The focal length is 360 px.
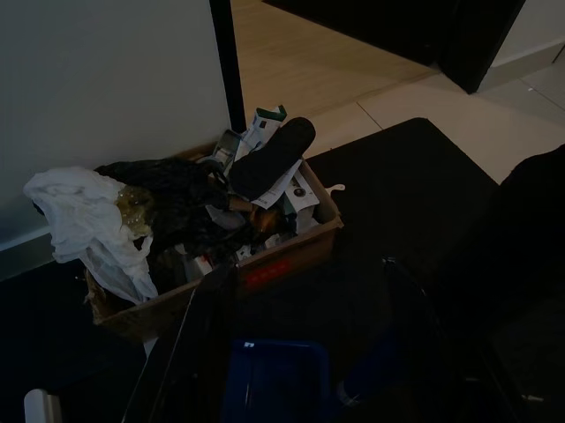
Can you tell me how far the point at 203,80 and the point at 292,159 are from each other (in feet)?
0.712

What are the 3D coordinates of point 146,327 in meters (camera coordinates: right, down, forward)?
(-0.230, 0.212, 0.612)

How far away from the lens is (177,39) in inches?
21.79

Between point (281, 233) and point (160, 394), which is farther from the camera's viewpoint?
point (281, 233)

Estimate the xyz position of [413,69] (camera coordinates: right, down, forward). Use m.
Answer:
(0.455, -0.466, 1.249)

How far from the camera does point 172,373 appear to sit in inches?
2.62

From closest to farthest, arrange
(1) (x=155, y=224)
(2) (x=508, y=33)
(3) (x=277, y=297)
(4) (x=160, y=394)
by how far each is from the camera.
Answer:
1. (4) (x=160, y=394)
2. (1) (x=155, y=224)
3. (3) (x=277, y=297)
4. (2) (x=508, y=33)

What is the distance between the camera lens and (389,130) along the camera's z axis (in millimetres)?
1041

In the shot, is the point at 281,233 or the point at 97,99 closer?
the point at 97,99

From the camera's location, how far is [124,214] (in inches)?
22.70

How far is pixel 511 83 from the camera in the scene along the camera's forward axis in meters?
1.206

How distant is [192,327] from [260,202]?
0.613 meters

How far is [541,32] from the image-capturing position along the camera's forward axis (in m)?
1.096

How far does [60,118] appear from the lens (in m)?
0.559

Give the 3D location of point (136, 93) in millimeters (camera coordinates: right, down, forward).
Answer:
(-239, -180, 591)

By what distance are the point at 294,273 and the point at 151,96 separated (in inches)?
16.89

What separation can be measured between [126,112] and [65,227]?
21.1cm

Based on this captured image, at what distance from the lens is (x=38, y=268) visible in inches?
29.81

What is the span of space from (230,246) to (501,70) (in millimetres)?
1055

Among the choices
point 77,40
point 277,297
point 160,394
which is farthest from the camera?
point 277,297

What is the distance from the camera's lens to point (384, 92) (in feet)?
3.852

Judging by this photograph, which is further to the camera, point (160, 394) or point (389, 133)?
point (389, 133)

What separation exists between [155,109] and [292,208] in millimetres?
301
